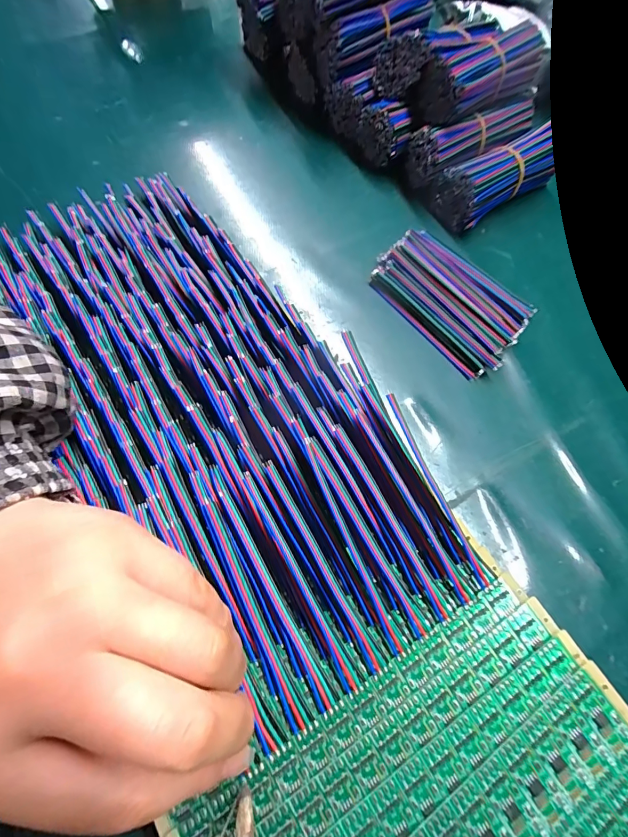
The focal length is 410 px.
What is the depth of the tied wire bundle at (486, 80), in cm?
29.1
